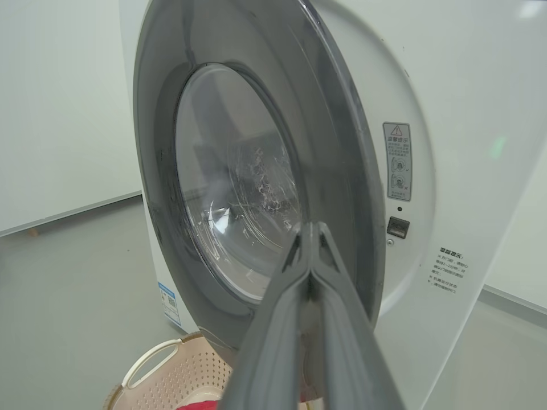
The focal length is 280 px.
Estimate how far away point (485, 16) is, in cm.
16.7
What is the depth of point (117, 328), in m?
0.62
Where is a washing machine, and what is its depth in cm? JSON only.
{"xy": [352, 114], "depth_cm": 16.0}
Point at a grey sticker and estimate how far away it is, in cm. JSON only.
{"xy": [397, 137], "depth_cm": 23.5}
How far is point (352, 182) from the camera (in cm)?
16.9
